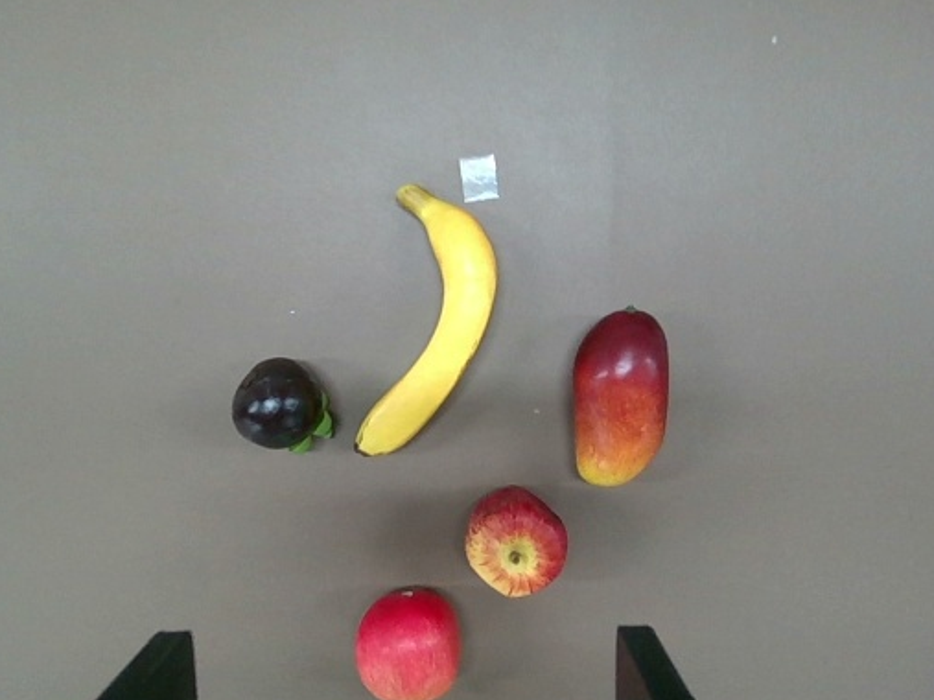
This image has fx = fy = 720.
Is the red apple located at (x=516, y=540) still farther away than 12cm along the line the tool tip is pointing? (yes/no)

yes

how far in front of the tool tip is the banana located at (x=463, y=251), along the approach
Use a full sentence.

The approach-axis offset between the TCP and the banana located at (x=463, y=251) is 0.316m.

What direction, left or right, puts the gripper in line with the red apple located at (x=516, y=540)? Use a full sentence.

In the photo, the red apple located at (x=516, y=540) is found to the right of the gripper.

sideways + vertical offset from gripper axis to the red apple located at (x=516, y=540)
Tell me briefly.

Move 0.050m right and 0.074m down.

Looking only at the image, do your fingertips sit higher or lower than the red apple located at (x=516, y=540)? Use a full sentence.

In the image, the fingertips appear lower than the red apple located at (x=516, y=540).

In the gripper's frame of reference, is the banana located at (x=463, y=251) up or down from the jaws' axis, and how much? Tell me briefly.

The gripper should go 0.116m up.

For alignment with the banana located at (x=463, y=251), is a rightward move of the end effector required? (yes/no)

yes

